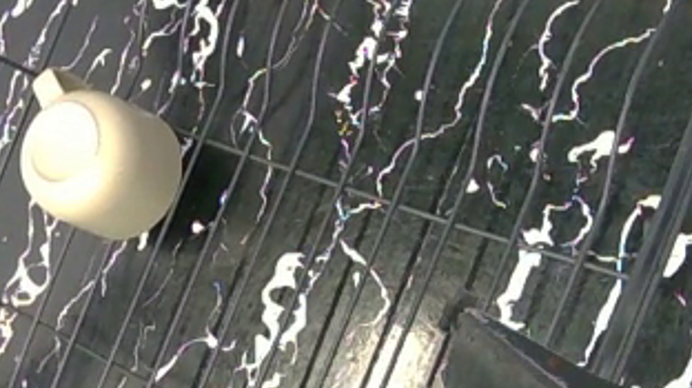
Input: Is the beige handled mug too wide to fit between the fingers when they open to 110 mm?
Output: No.
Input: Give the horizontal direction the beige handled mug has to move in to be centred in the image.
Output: Right.
